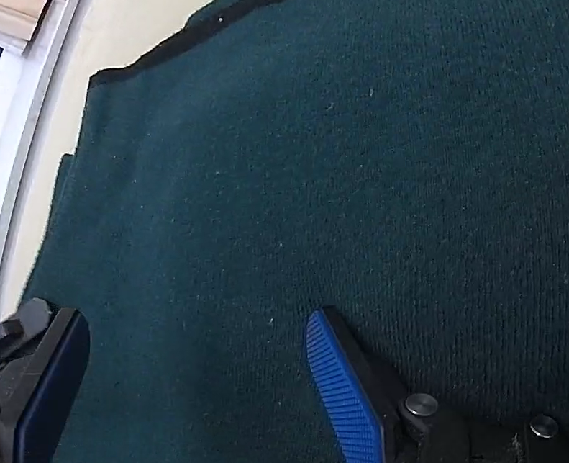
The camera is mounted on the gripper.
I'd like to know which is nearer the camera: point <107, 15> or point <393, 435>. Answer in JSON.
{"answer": "point <393, 435>"}
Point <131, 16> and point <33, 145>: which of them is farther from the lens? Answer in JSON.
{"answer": "point <33, 145>"}
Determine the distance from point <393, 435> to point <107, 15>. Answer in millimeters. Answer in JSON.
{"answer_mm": 362}
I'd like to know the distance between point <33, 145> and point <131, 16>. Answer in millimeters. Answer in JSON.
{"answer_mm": 1011}
